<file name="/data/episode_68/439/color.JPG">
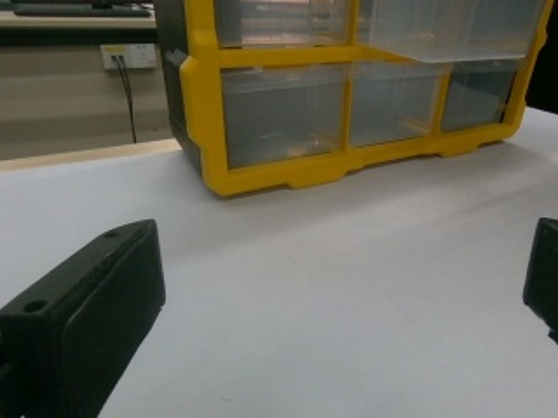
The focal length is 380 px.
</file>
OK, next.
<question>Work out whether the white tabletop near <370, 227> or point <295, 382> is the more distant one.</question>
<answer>the white tabletop near <370, 227></answer>
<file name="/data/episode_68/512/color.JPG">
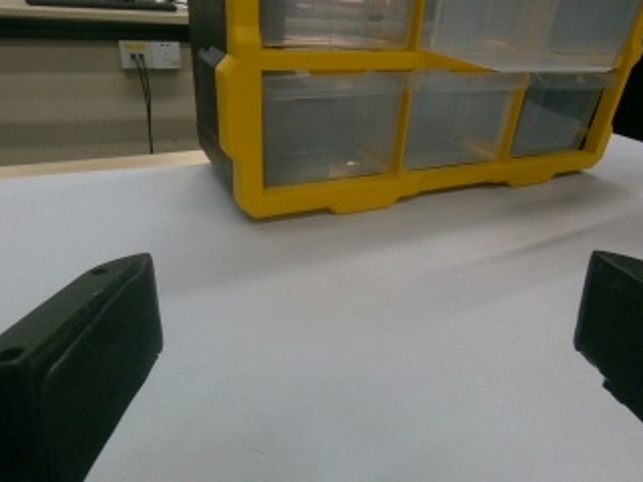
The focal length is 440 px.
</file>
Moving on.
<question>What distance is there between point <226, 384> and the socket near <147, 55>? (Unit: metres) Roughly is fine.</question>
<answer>1.38 m</answer>
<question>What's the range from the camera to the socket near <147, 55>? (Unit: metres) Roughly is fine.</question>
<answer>1.32 m</answer>
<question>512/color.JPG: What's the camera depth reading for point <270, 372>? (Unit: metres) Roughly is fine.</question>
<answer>0.20 m</answer>
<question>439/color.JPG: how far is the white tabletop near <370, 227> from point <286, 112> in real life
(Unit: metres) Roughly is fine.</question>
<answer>0.12 m</answer>
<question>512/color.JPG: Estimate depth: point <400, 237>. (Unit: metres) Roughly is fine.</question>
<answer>0.32 m</answer>
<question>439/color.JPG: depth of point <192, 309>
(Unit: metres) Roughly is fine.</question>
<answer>0.22 m</answer>
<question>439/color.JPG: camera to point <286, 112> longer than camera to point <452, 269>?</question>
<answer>yes</answer>
